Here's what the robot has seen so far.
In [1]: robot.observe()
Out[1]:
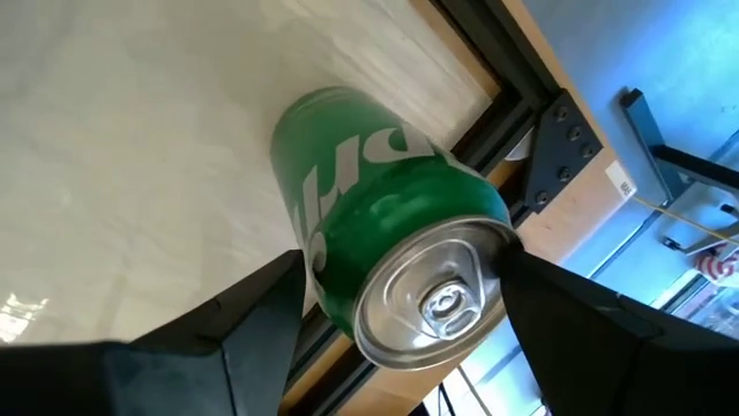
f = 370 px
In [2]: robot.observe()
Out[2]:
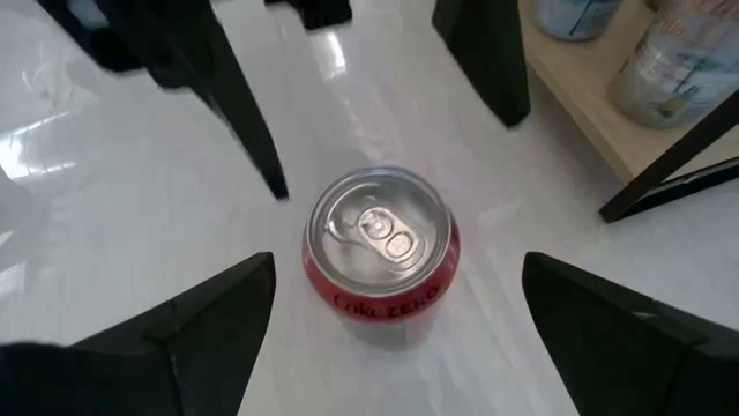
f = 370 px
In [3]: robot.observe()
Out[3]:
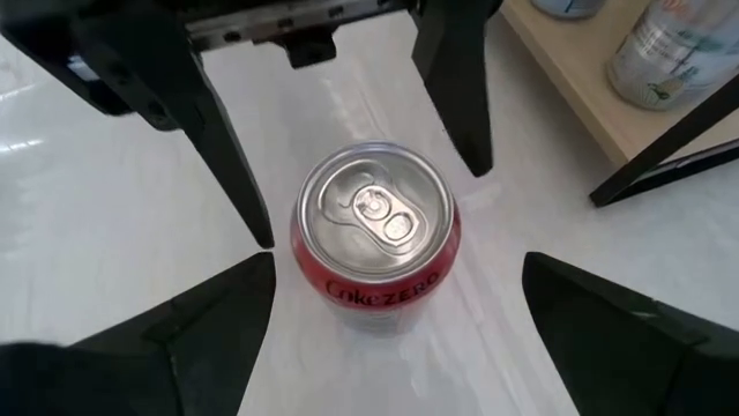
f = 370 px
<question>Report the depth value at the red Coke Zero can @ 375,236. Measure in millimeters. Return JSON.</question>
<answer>{"estimate_mm": 124}</answer>
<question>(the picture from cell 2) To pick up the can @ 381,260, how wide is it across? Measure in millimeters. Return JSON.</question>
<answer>{"estimate_mm": 59}</answer>
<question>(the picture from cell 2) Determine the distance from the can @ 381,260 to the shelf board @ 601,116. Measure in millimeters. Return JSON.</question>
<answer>{"estimate_mm": 207}</answer>
